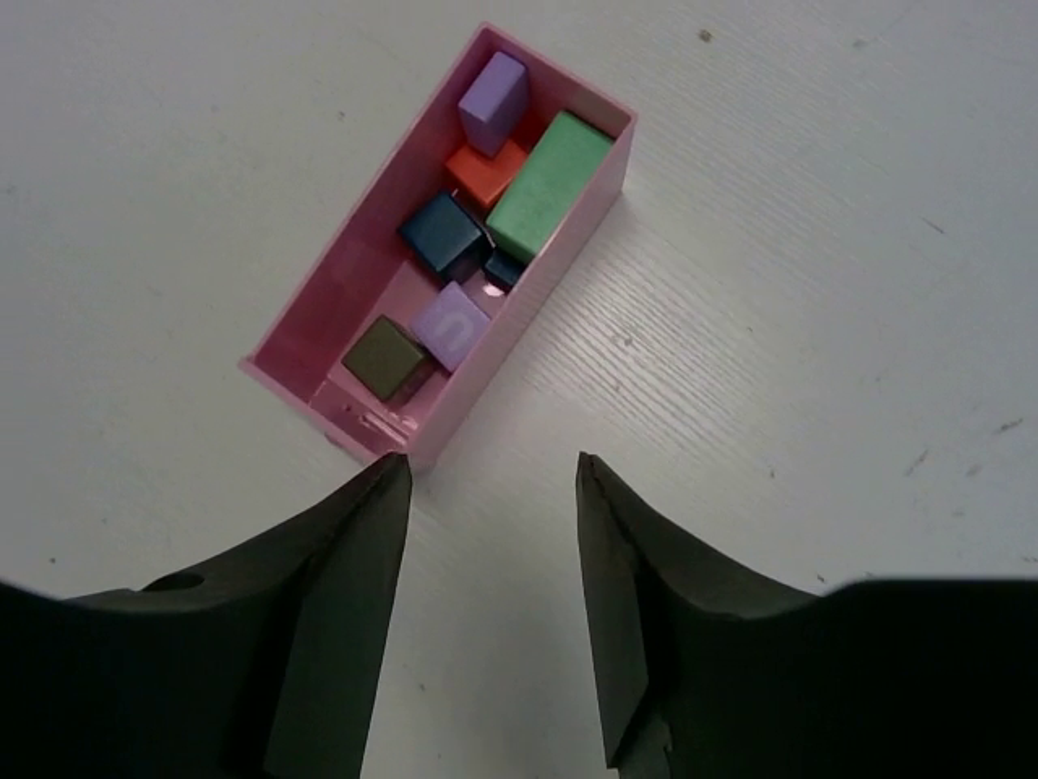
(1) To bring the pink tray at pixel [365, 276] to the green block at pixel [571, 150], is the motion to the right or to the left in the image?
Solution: right
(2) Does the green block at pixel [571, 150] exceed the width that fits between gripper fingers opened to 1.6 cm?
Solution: yes
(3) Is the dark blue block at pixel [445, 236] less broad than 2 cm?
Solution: no
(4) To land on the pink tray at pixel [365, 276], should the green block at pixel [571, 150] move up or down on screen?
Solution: down
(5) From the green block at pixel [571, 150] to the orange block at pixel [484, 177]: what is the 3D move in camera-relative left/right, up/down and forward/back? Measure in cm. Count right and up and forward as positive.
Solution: (-3.7, -0.6, 1.7)
